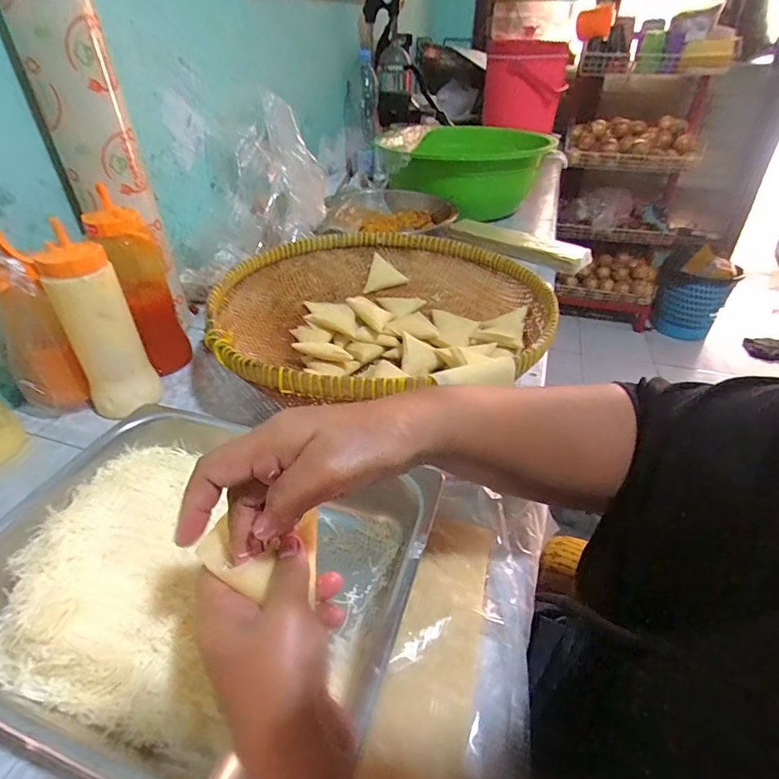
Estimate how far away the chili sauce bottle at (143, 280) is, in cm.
58.9
